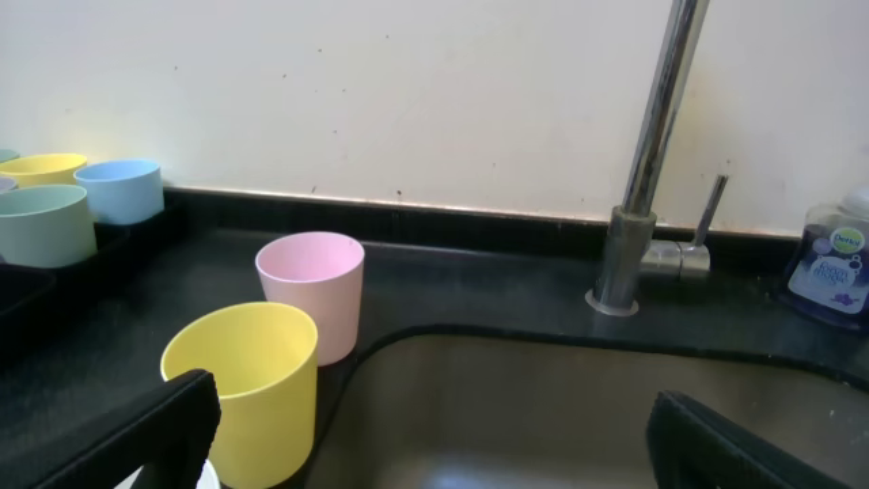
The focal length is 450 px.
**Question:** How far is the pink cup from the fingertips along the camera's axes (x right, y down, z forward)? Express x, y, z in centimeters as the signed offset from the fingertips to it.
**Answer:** -9.6, -2.4, 24.9

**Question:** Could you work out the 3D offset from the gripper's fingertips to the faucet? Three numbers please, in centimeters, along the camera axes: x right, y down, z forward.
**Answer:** 17.8, -2.8, 28.6

